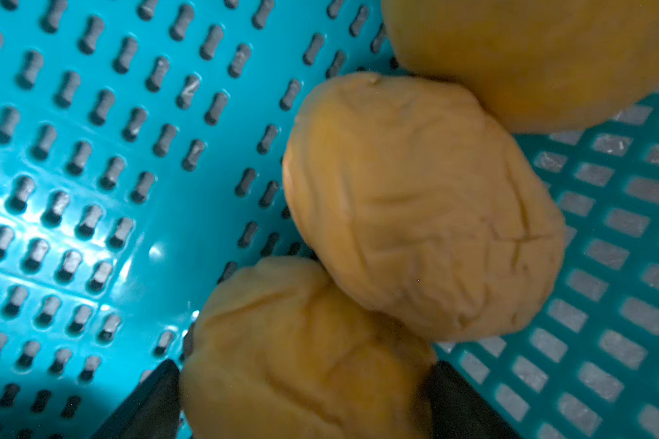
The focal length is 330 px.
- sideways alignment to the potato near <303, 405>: 0.002 m to the left.
